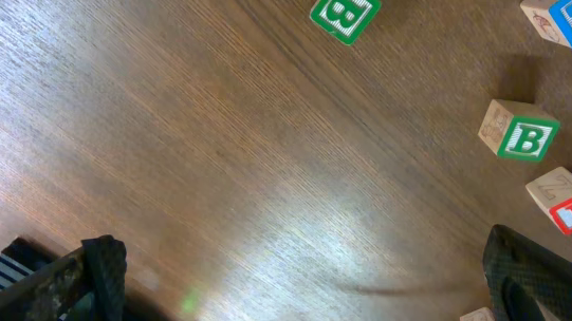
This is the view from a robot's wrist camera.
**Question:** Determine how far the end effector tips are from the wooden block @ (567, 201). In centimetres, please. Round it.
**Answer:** 24 cm

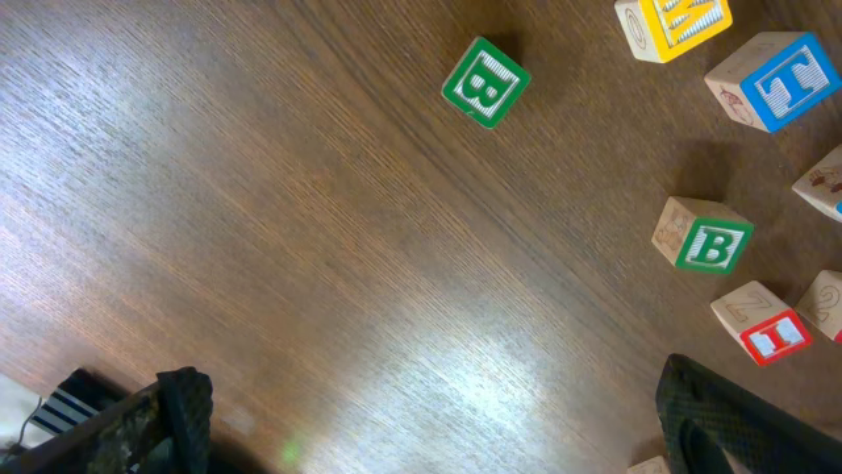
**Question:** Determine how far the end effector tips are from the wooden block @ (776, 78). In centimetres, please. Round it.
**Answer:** 20 cm

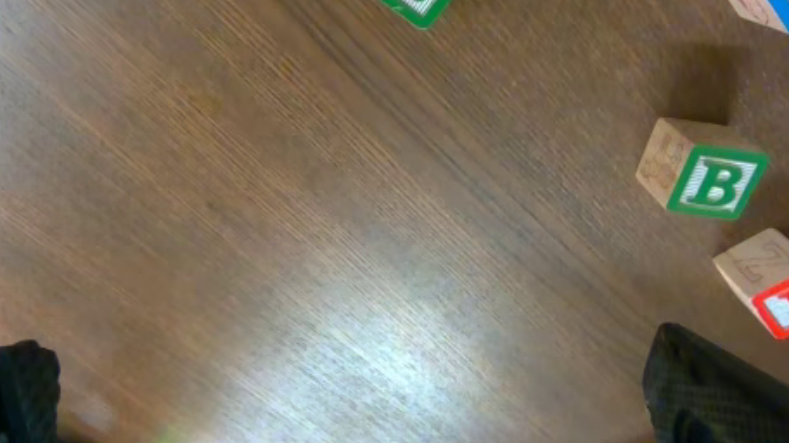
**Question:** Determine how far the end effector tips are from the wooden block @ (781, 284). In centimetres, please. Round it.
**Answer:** 24 cm

